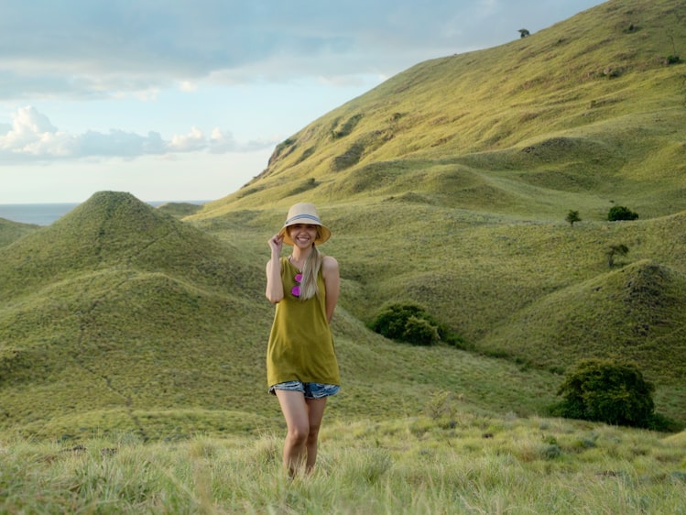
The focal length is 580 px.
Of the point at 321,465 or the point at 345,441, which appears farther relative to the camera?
the point at 345,441

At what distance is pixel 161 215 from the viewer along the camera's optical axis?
1629 inches

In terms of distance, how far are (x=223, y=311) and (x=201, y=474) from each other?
2555 cm

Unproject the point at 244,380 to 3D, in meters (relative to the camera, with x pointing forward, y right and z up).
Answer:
(23.26, -4.04, -5.02)

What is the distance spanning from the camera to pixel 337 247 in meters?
52.1

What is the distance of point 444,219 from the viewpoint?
58195 mm

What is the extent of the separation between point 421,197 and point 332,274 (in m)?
63.4

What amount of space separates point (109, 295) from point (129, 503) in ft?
87.7

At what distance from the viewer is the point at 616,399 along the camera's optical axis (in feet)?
77.6

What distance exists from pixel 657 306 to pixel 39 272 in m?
36.0

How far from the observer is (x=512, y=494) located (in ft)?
19.4

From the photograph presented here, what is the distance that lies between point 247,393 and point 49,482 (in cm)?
1843

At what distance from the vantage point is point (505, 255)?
47018 mm

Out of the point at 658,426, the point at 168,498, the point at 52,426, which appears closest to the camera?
the point at 168,498

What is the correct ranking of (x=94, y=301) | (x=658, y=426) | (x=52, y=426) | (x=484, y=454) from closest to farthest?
(x=484, y=454)
(x=52, y=426)
(x=658, y=426)
(x=94, y=301)

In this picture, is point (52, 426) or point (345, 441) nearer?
point (345, 441)

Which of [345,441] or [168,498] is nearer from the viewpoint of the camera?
[168,498]

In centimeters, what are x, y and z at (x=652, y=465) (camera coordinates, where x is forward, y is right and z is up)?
(1139, 586, -396)

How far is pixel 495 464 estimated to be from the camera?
7.70 m

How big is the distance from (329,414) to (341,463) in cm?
1362

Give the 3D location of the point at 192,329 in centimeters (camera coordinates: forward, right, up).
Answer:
(2717, -719, -344)

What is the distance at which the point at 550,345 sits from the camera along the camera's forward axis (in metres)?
32.6

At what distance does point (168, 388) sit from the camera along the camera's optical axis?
21.3 meters
